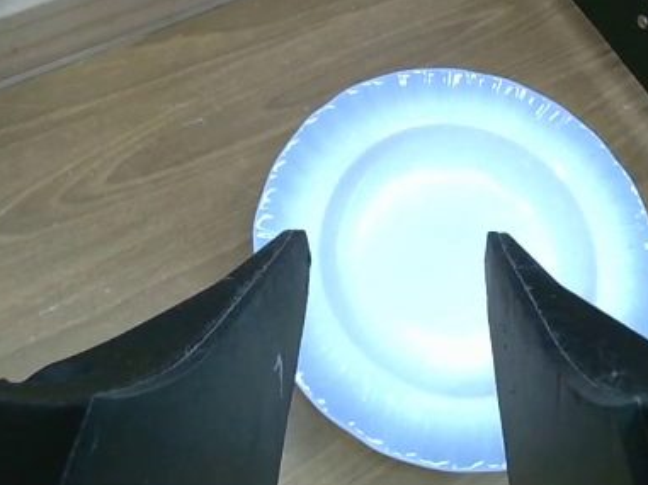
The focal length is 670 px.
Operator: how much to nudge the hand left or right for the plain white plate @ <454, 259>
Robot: Right 2.2 cm
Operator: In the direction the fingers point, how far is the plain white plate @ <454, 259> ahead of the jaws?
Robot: Approx. 10.5 cm
